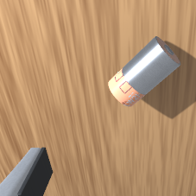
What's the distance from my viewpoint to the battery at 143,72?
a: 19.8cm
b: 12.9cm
a: 19.8cm
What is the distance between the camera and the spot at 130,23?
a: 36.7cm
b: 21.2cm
b: 21.2cm
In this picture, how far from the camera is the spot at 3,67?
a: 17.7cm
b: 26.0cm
b: 26.0cm
